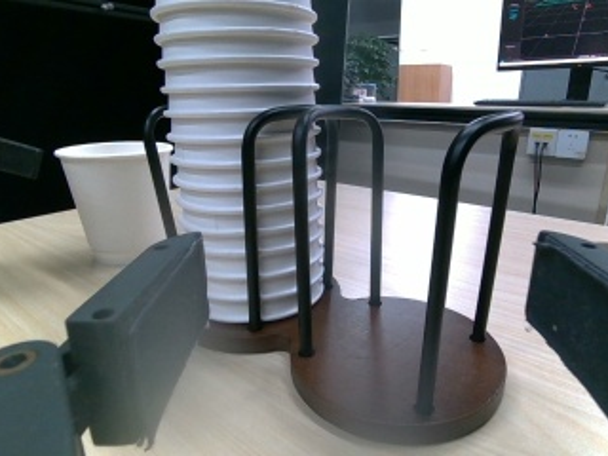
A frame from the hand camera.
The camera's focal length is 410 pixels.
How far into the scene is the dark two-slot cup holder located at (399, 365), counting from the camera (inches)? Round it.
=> It's about 8 inches away.
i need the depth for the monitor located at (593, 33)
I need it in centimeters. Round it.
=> The camera is 144 centimeters from the monitor located at (593, 33).
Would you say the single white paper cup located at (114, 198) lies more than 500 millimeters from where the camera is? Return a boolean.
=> false
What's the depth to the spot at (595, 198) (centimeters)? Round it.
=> I'd say 127 centimeters.
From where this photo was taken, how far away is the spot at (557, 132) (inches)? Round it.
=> Roughly 50 inches from the viewpoint.
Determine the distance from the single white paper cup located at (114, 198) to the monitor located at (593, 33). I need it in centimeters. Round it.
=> approx 179 centimeters
